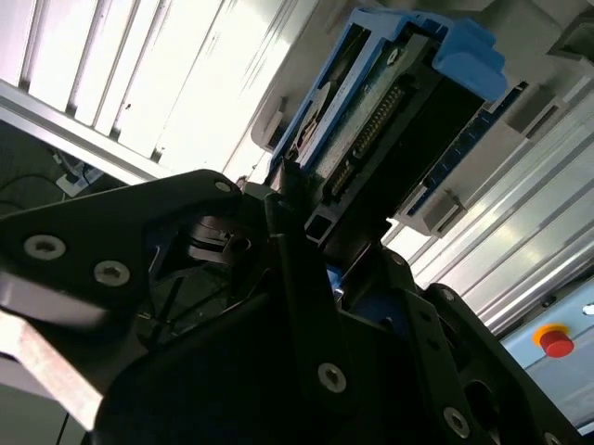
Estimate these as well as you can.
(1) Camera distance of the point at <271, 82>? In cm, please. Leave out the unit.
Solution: 31
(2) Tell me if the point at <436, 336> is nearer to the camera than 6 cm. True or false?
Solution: False
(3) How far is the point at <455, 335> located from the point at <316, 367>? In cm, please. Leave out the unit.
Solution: 6
